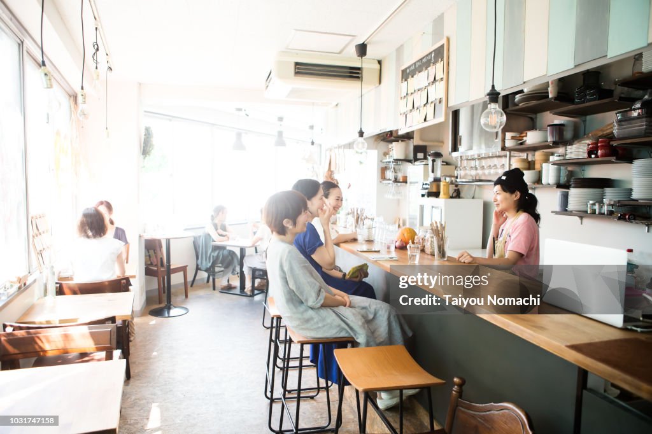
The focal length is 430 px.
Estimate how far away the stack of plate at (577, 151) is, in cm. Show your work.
Endpoints: (565, 150), (587, 150)
Actual size ≈ 17.8 cm
Size in pixels = 587 - 565 = 22 px
Distance = focal length · actual size / size in pixels = 430 · 17.8 / 22 = 347.9 cm
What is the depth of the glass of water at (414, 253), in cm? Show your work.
Endpoints: (413, 243), (414, 264)
Actual size ≈ 14.5 cm
Size in pixels = √((414 - 413)² + (264 - 243)²) = 21 px
Distance = focal length · actual size / size in pixels = 430 · 14.5 / 21 = 296.9 cm
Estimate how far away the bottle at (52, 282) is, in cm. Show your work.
Endpoints: (52, 264), (51, 296)
Actual size ≈ 24.4 cm
Size in pixels = √((52 - 51)² + (296 - 264)²) = 32 px
Distance = focal length · actual size / size in pixels = 430 · 24.4 / 32 = 327.9 cm
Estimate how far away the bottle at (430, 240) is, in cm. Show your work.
Endpoints: (429, 229), (429, 254)
Actual size ≈ 18.7 cm
Size in pixels = 254 - 229 = 25 px
Distance = focal length · actual size / size in pixels = 430 · 18.7 / 25 = 321.6 cm
